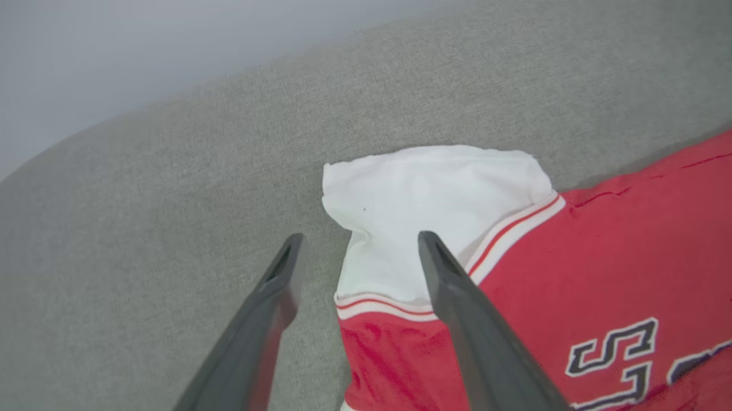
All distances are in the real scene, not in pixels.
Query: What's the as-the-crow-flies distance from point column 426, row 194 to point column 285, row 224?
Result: 11.3 cm
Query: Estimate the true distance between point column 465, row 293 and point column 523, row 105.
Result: 21.9 cm
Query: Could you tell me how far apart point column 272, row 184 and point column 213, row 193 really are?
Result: 5.1 cm
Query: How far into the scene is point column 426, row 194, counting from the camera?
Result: 20.0 cm
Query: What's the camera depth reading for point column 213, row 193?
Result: 23.6 cm
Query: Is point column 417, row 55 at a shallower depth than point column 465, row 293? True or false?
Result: False
